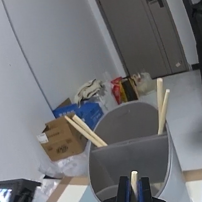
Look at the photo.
The range from the camera to the grey divided holder at (129,162) is 0.23 metres.
Comparing the surface at (73,156) and the surface at (162,63), the more distant object is the surface at (162,63).
Looking through the camera, the surface at (60,74) is about 1.71 metres away.
In the comparison between the surface at (136,151) and the surface at (85,9), the closer to the camera is the surface at (136,151).
Relative to the camera, the surface at (90,54) sits at a depth of 2.20 metres.
The distance from the camera to the surface at (130,21) is 2.37 metres.
In the real scene, the grey divided holder at (129,162) and the surface at (85,9) are separated by 2.45 metres, point to point.
